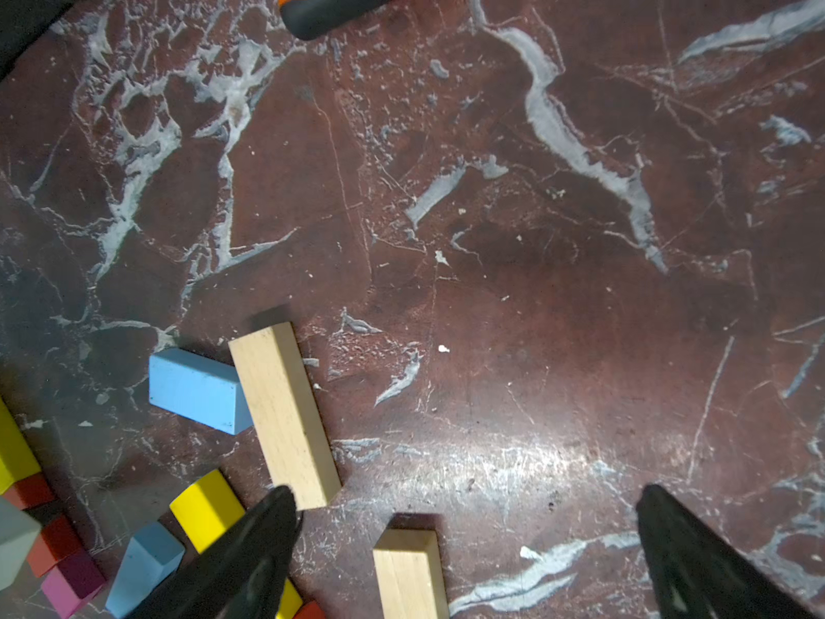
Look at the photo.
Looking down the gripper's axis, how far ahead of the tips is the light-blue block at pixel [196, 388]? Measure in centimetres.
8.6 centimetres
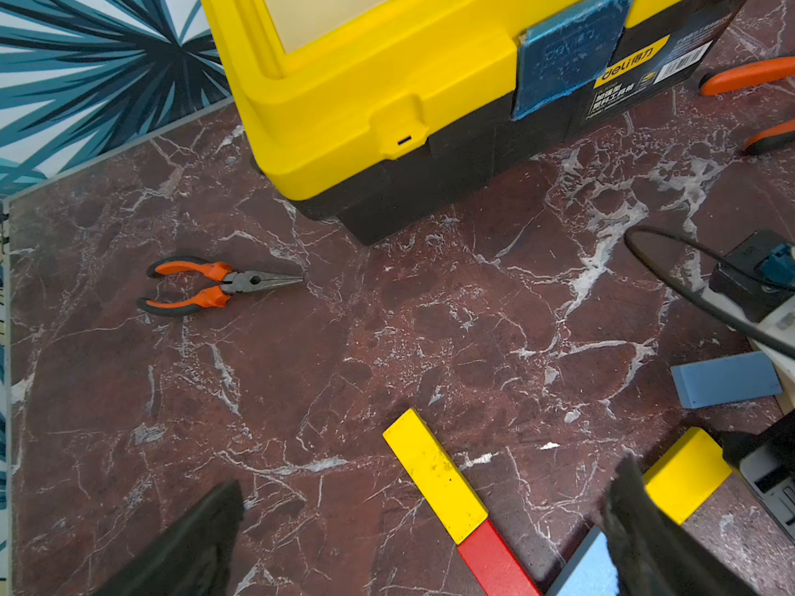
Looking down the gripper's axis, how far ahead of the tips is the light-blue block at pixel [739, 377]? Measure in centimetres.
14.5 centimetres
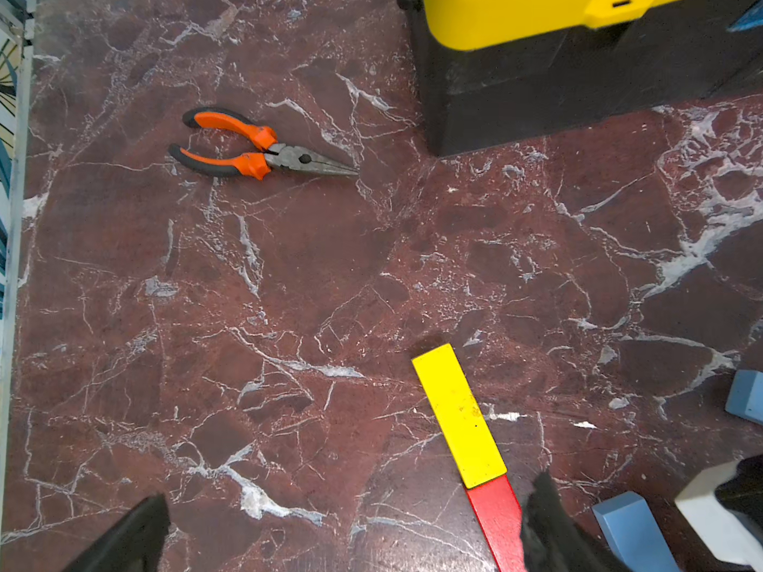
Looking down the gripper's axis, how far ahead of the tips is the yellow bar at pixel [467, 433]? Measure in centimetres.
12.6 centimetres
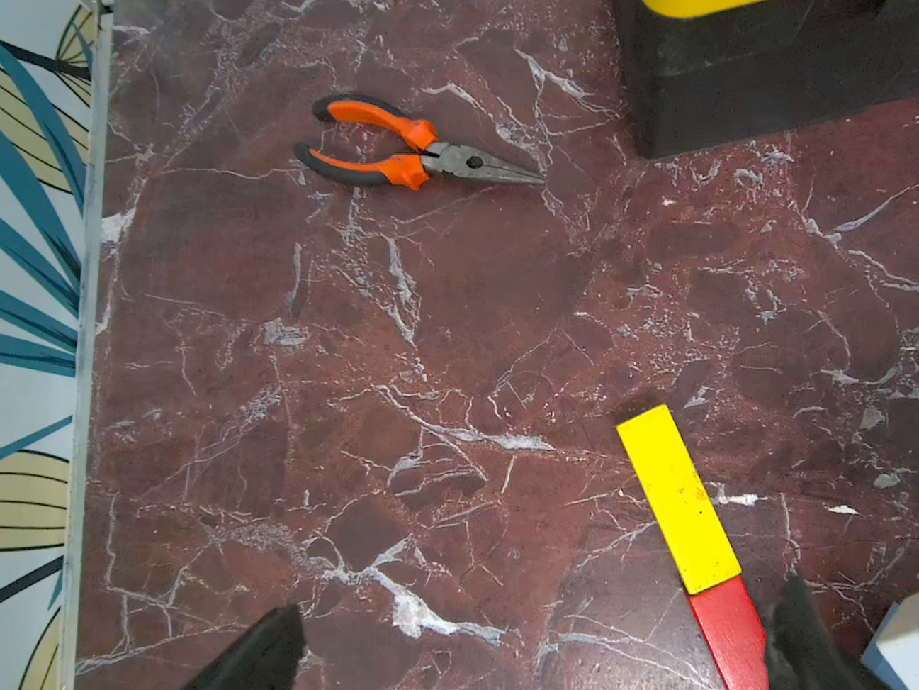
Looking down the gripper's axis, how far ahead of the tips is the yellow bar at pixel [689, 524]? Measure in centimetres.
12.6 centimetres
